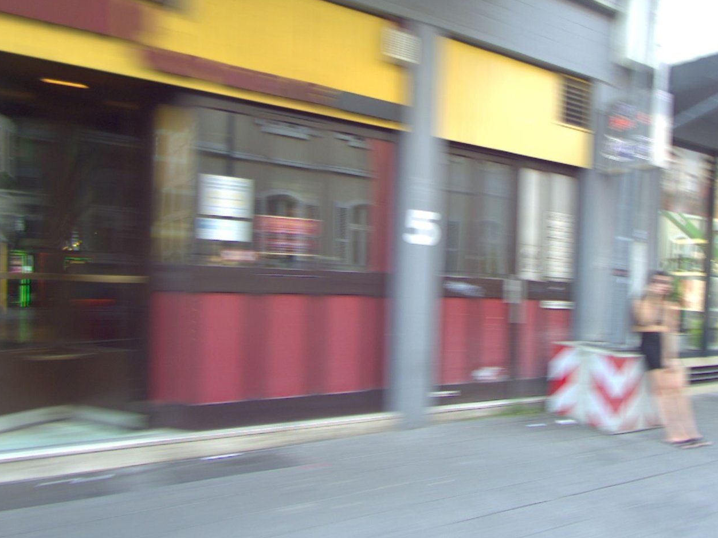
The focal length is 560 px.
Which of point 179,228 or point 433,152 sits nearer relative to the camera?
point 179,228

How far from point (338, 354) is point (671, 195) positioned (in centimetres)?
492

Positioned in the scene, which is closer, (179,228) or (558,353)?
(179,228)

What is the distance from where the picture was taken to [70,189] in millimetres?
4679

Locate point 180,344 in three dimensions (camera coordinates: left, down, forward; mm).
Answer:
(1354, 552, 4321)

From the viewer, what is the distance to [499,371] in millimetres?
5902

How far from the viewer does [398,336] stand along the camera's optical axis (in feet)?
16.8

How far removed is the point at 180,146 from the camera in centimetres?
433

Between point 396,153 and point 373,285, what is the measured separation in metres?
1.18

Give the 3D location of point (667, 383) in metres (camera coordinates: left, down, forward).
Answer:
(-2.99, 1.06, 5.29)

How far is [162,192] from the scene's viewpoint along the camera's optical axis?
440 centimetres

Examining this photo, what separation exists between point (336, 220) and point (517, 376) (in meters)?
2.55

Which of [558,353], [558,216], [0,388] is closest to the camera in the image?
[0,388]

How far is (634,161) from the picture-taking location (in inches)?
231

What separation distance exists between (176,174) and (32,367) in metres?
1.83

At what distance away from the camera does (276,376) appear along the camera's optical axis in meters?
4.73

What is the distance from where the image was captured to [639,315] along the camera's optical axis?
5244 mm

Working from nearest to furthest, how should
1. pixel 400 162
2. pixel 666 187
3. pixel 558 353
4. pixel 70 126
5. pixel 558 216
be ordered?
pixel 70 126, pixel 400 162, pixel 558 353, pixel 558 216, pixel 666 187

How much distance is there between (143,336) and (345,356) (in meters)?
1.95

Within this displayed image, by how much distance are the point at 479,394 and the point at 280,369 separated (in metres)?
2.27

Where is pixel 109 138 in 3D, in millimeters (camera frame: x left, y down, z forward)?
(2413, -1210, 5645)

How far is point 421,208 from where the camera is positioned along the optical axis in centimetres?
516
